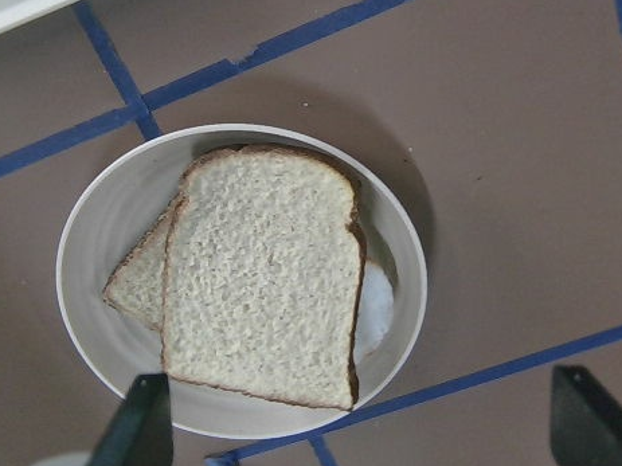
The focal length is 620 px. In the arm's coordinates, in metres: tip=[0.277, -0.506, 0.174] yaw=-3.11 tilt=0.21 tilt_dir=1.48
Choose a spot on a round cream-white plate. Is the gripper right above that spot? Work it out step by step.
Round cream-white plate: at (92, 239)
Going straight down, the gripper lands at: (341, 181)
Gap right in the image ≈ -0.134 m
Gap up in the image ≈ -0.038 m
Image right, in the arm's axes = (cos(yaw), sin(yaw)) = (cos(-3.11), sin(-3.11)) = (-1.000, -0.032)
Image up, in the arm's axes = (-sin(yaw), cos(yaw)) = (0.032, -1.000)
Move = gap right * image right + gap up * image up = -0.134 * (-1.000, -0.032) + (-0.038) * (0.032, -1.000) = (0.133, 0.042) m
Target = tip + move = (0.277, -0.506) + (0.133, 0.042) = (0.410, -0.464) m
Length of the move = sqrt(0.133^2 + 0.042^2) = 0.139 m
Lined up (within 0.02 m)? 0.139 >= 0.02, so no
